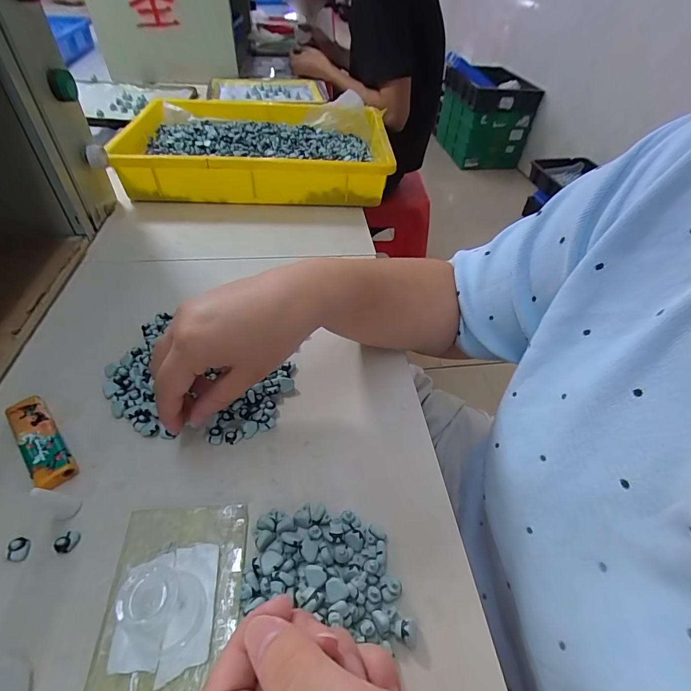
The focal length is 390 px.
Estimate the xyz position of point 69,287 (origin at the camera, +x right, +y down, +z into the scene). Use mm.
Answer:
(-276, -58, 386)

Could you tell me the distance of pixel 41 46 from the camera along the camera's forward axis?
0.37 meters

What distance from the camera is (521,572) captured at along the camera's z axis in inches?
9.81

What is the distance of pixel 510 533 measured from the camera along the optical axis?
26.2 centimetres

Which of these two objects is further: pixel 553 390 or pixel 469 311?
pixel 469 311

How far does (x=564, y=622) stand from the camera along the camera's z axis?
0.21 metres

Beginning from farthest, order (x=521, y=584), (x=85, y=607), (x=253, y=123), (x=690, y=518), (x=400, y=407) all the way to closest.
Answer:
1. (x=253, y=123)
2. (x=400, y=407)
3. (x=521, y=584)
4. (x=85, y=607)
5. (x=690, y=518)

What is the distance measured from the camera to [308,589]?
0.671ft

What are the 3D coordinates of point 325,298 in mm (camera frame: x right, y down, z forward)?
(-13, -30, 249)

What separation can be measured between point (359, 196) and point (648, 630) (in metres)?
0.50

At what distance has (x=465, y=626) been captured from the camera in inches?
8.26

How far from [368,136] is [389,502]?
25.99 inches

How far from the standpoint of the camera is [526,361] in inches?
11.05

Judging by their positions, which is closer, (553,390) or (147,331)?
(553,390)

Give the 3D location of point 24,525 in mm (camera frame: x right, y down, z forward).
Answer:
(-194, 109, 232)

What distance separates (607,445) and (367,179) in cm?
41.5

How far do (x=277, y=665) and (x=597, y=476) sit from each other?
19.3cm

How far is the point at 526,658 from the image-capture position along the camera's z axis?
236mm

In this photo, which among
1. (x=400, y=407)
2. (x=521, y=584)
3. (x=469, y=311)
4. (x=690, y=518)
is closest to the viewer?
(x=690, y=518)

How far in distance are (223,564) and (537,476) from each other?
0.20 m

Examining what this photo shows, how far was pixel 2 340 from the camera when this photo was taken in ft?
1.05

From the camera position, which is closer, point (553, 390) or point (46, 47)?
point (553, 390)

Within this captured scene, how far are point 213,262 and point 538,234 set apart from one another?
1.085 ft
